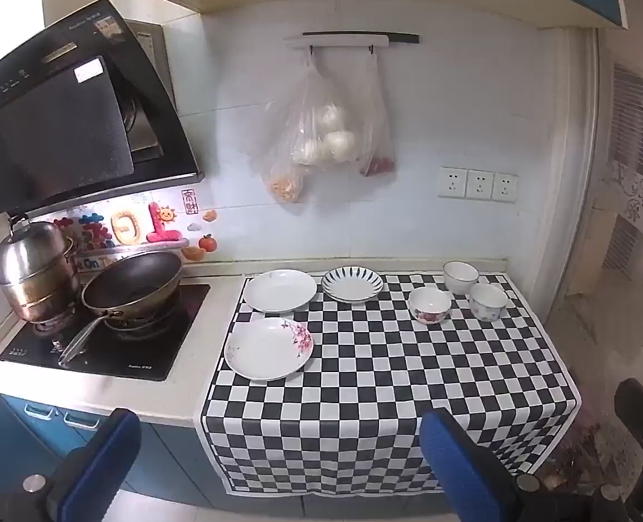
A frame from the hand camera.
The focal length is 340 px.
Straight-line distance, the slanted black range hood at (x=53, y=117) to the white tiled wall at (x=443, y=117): 98.2cm.
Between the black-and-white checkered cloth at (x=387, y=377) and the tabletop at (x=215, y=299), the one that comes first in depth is the black-and-white checkered cloth.
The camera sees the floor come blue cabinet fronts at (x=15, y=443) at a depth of 67.4cm.
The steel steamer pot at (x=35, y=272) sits 72.9cm from the camera.
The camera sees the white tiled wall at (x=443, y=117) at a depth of 83.0cm.
